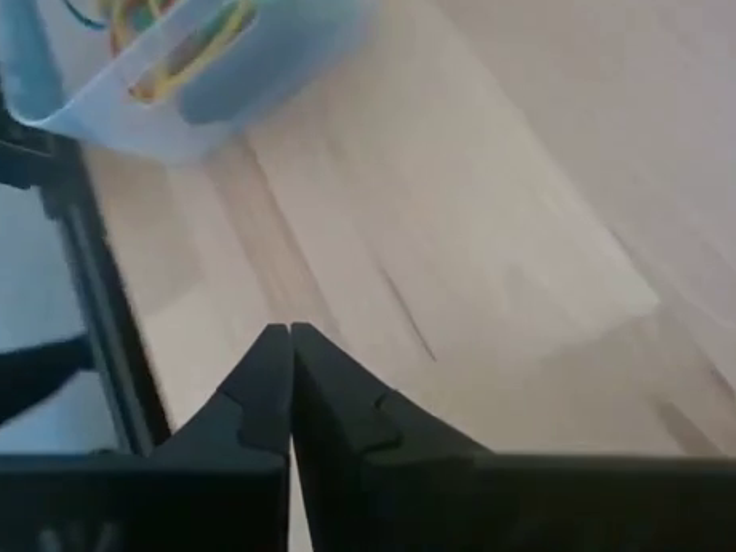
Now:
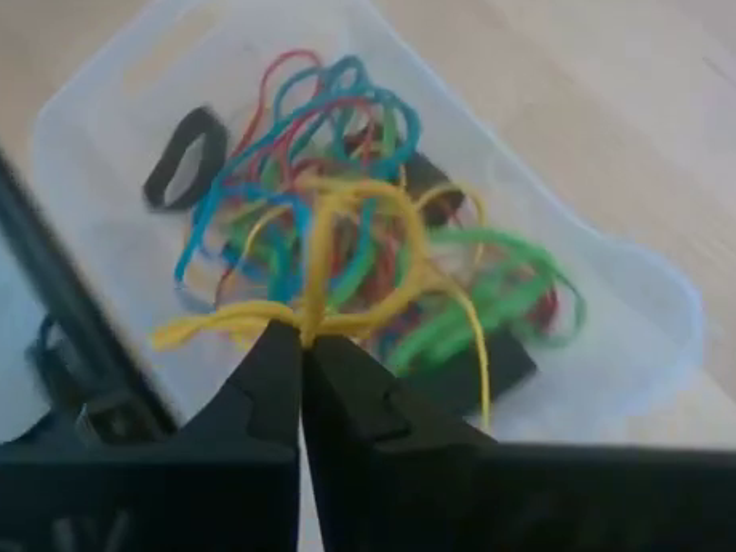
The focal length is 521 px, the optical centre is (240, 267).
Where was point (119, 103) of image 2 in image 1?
out of view
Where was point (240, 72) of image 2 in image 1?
out of view
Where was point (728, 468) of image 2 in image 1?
on the gripper
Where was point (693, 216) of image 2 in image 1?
out of view
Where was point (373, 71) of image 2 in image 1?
out of view
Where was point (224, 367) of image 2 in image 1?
[113, 91]
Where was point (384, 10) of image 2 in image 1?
out of view
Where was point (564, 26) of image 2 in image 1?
out of view
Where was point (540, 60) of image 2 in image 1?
out of view
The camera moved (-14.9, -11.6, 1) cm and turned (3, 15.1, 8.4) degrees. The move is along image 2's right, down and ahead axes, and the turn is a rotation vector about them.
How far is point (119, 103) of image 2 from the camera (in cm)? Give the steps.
In image 1: out of view, so can't triangulate
Depth by eye ~ 29.0 cm
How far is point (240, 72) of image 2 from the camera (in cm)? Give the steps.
In image 1: out of view, so can't triangulate
Depth by eye ~ 27.0 cm
